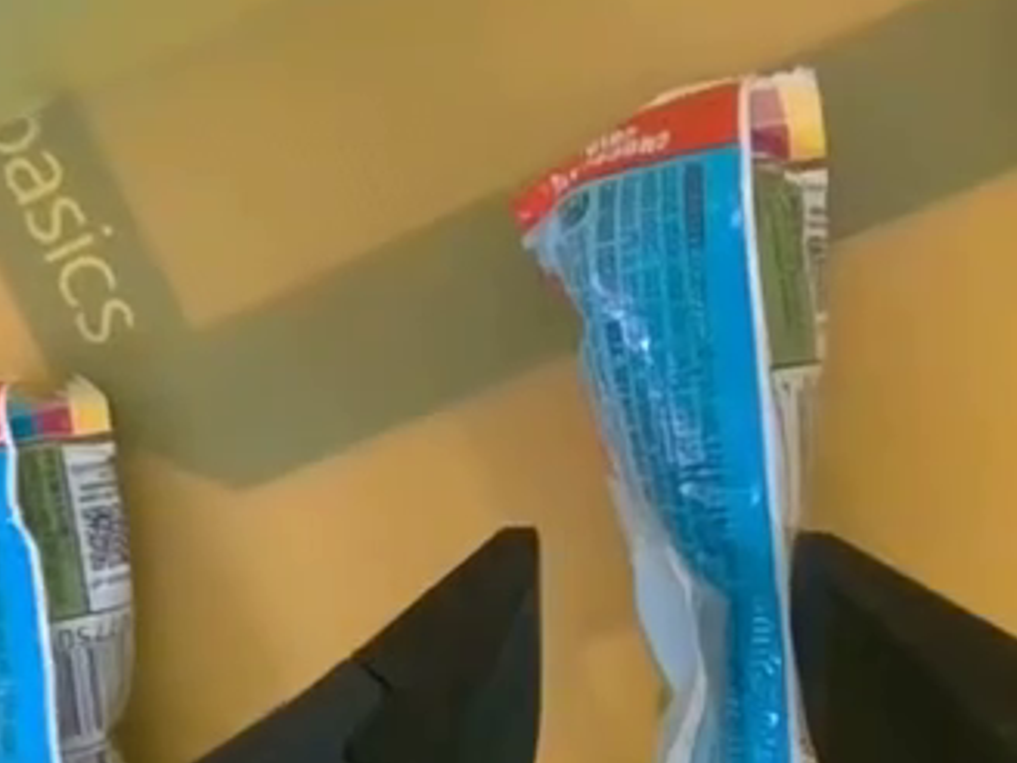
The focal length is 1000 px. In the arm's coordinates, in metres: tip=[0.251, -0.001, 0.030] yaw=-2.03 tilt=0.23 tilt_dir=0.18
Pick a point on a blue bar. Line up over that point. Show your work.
Blue bar: at (696, 491)
Going straight down, the gripper lands at: (684, 554)
Error right in the picture ≈ 0.001 m
Error up in the picture ≈ 0.007 m
Picture right, in the arm's axes = (cos(yaw), sin(yaw)) = (cos(-2.03), sin(-2.03)) = (-0.443, -0.896)
Picture up, in the arm's axes = (-sin(yaw), cos(yaw)) = (0.896, -0.443)
Move = error right × picture right + error up × picture up = 0.001 × (-0.443, -0.896) + 0.007 × (0.896, -0.443) = (0.006, -0.004) m
New position = tip + move = (0.251, -0.001) + (0.006, -0.004) = (0.257, -0.005) m
Distance to move = √(0.006² + (-0.004)²) = 0.007 m
Already lined up (within 0.02 m)? 0.007 < 0.02, so yes
